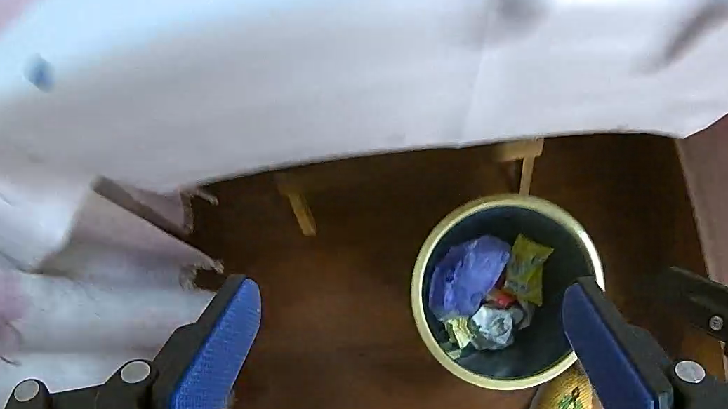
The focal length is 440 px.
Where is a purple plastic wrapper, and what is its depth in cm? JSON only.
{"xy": [468, 271], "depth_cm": 63.9}
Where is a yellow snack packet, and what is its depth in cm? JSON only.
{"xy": [526, 258], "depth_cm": 65.1}
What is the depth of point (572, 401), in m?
0.61
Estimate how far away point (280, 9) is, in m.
0.16
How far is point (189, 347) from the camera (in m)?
0.09
